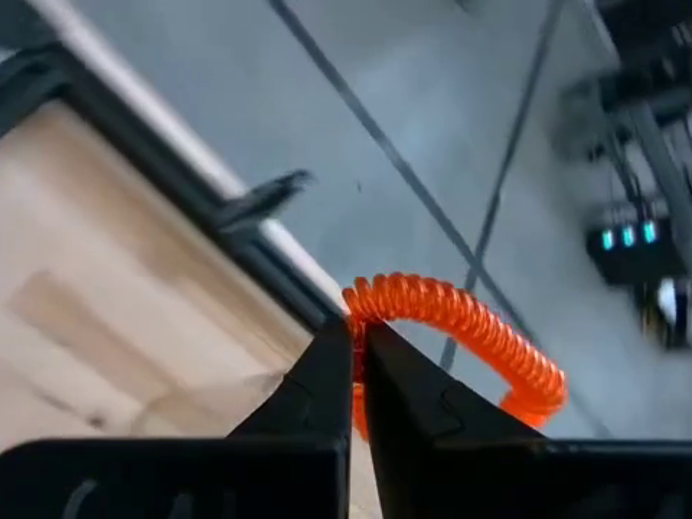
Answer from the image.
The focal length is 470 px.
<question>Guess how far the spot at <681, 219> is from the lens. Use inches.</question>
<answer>That's 120.4 in.</answer>
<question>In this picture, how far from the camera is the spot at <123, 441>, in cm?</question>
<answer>Roughly 3.3 cm from the viewpoint.</answer>
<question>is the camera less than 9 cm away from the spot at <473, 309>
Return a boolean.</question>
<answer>false</answer>
